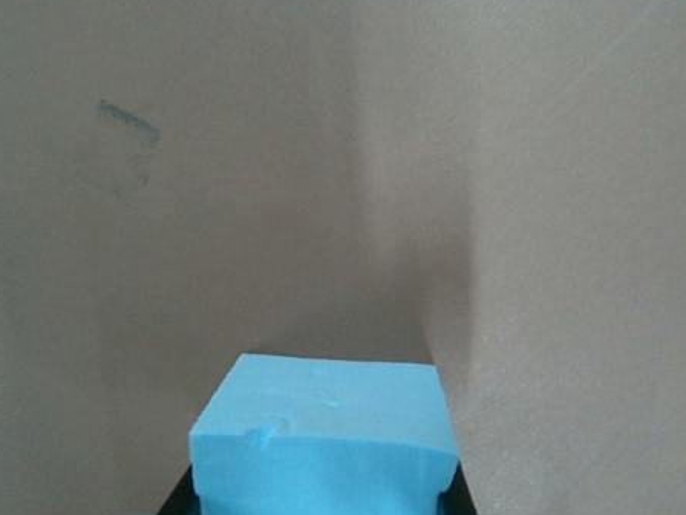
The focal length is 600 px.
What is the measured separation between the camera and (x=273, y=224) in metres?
0.180

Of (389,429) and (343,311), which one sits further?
(343,311)

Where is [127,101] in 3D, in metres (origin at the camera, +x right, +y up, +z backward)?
(-0.063, 0.045, -0.177)

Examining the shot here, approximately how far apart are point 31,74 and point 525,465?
0.629ft

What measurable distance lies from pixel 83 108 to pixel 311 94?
0.068 metres

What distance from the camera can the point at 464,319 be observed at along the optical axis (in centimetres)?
18.0

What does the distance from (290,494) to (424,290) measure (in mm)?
76

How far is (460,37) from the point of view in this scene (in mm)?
169

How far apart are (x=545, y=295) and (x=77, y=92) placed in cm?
15.1

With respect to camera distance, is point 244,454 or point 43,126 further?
point 43,126

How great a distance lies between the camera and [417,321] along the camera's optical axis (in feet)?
0.593

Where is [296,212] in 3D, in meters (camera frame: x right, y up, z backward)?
(-0.014, 0.013, -0.179)

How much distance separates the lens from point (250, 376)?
16.4 cm

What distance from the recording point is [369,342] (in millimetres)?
183

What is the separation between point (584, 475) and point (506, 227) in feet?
0.275

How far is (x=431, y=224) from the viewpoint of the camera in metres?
0.177

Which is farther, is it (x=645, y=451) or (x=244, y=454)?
(x=645, y=451)

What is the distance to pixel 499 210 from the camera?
0.175 m

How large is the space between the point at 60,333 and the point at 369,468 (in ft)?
0.379

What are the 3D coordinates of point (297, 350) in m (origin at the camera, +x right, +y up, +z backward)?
(-0.014, -0.029, -0.184)

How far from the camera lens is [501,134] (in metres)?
0.172
